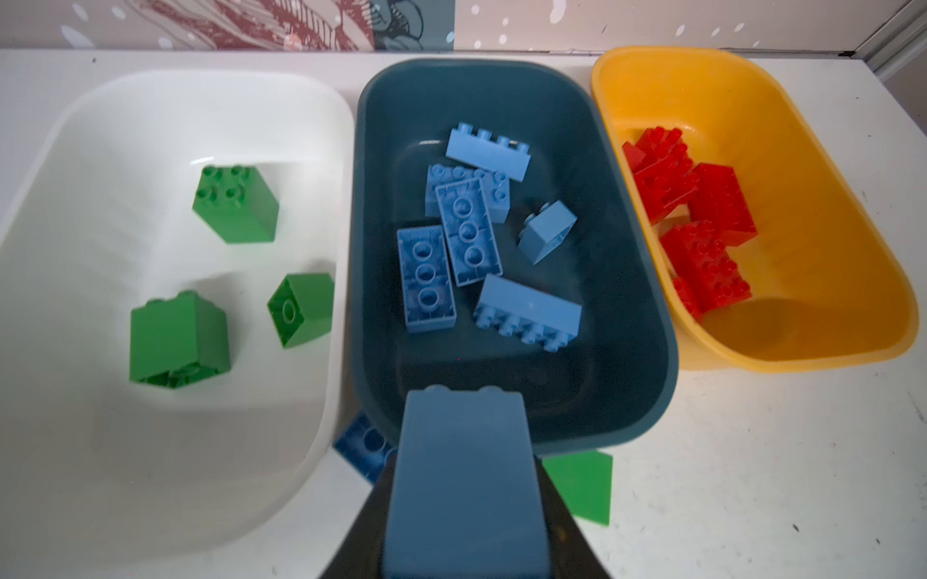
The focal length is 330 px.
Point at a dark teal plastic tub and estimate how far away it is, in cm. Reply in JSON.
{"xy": [596, 391], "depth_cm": 20.9}
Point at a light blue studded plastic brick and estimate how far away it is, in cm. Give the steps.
Location: (526, 312)
Endpoints: (479, 298), (577, 332)
Apparent span = √((577 − 479)² + (332 − 298)²) = 104 px
Actual span ≈ 6.3 cm
Depth = focal length × actual span / apparent span = 330 × 6.3 / 104 = 20.0 cm
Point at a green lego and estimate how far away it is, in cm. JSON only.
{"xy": [178, 346], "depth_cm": 17.4}
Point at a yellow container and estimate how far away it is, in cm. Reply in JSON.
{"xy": [828, 312], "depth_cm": 23.1}
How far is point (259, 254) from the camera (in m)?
0.231
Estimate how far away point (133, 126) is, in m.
0.213
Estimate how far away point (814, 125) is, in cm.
35.1
